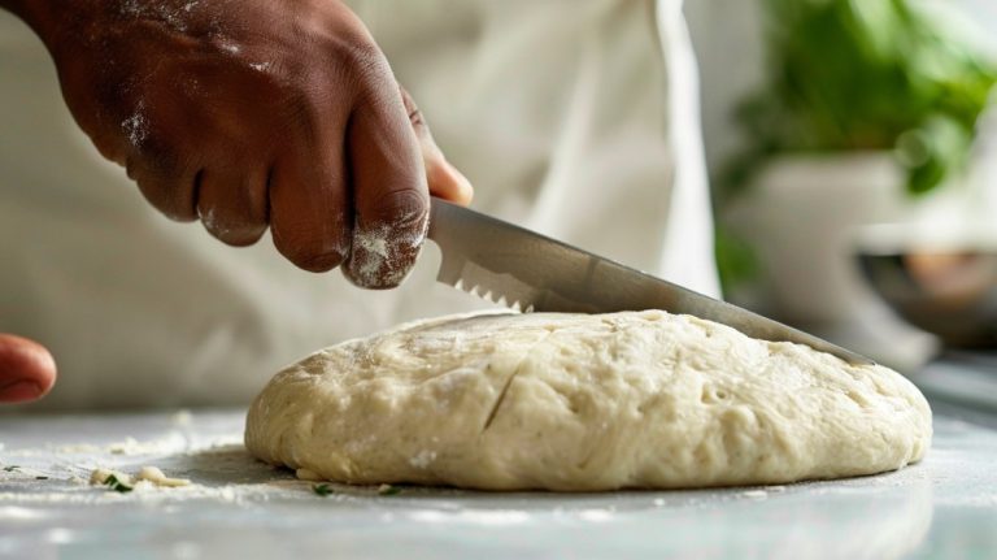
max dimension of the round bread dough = 22.5 centimetres.
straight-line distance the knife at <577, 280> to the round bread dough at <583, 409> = 9.6 centimetres.
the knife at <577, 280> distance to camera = 67.9 centimetres.
